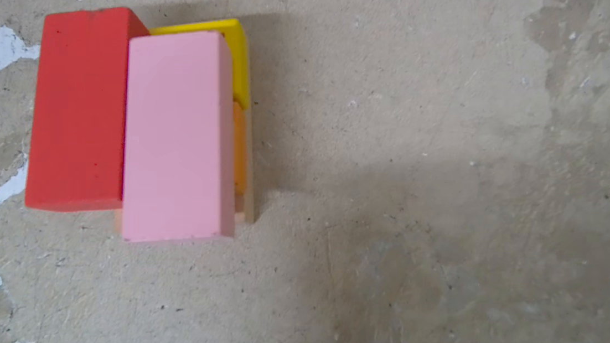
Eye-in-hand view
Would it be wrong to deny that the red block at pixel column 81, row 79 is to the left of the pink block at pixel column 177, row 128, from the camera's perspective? yes
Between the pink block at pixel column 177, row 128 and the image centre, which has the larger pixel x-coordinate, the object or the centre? the centre
